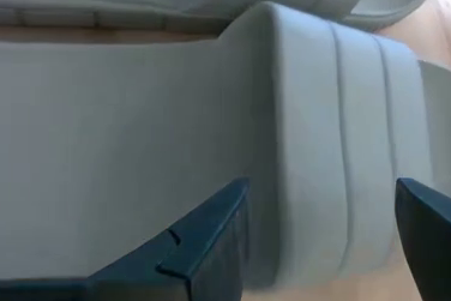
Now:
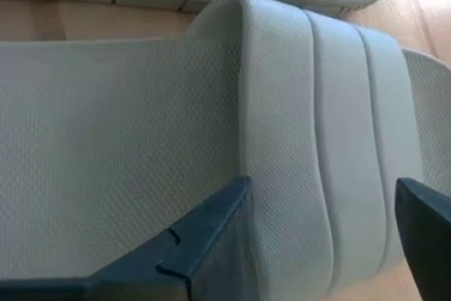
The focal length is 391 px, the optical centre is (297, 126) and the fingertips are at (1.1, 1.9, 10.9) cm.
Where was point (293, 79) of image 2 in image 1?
[317, 86]
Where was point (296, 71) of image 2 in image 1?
[320, 78]
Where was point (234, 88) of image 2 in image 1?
[265, 94]
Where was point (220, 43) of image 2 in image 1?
[252, 51]
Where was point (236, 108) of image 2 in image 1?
[267, 113]
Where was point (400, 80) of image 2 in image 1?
[413, 88]
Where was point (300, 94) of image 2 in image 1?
[324, 100]
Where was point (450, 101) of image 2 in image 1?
out of view
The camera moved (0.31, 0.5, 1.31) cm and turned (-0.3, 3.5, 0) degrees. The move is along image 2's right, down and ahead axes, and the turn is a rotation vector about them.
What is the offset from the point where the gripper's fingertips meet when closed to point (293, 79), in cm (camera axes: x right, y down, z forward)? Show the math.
Same point in image 1: (317, 86)
Lens distortion: small
With the camera's turn undone = (317, 86) rotated by (0.3, -3.5, 0) degrees = (293, 84)
Shift in y = 84 - 79 = 5 px, too small to triangulate
Estimated depth: about 11.7 cm
Right of the camera = (x - centre x) * depth / focal length = (293 - 297) * 11.7 / 391 = -0.1 cm
Down from the camera = (y - centre y) * depth / focal length = (79 - 126) * 11.7 / 391 = -1.4 cm
From the fingertips = (right, down, depth) - fingertips = (-0.1, -1.4, 11.7) - (1.1, 1.9, 10.9) = (-1.2, -3.3, 0.8) cm
Between the fingers? no
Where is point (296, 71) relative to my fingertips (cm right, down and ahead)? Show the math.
Same point in image 1: (320, 78)
Lens distortion: small
With the camera's turn undone = (320, 78) rotated by (0.3, -3.5, 0) degrees = (296, 76)
Shift in y = 76 - 71 = 5 px, too small to triangulate
Estimated depth: about 11.8 cm
Right of the camera = (x - centre x) * depth / focal length = (296 - 297) * 11.8 / 391 = 0.0 cm
Down from the camera = (y - centre y) * depth / focal length = (71 - 126) * 11.8 / 391 = -1.7 cm
From the fingertips = (right, down, depth) - fingertips = (0.0, -1.7, 11.8) - (1.1, 1.9, 10.9) = (-1.1, -3.6, 0.9) cm
Between the fingers? no
